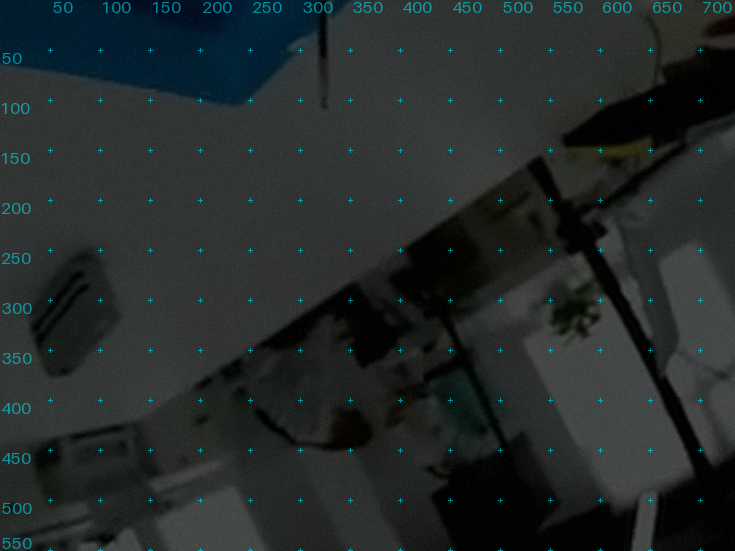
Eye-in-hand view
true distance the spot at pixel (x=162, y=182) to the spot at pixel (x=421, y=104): 0.23 metres
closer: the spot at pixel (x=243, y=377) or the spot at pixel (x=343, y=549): The spot at pixel (x=243, y=377)
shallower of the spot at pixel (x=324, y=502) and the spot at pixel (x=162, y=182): The spot at pixel (x=162, y=182)
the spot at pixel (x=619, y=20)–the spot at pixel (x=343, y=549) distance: 3.80 metres
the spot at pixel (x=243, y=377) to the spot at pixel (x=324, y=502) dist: 1.78 metres
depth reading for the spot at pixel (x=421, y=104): 0.51 metres
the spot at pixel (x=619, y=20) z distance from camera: 0.52 metres
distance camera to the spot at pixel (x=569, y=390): 4.22 metres
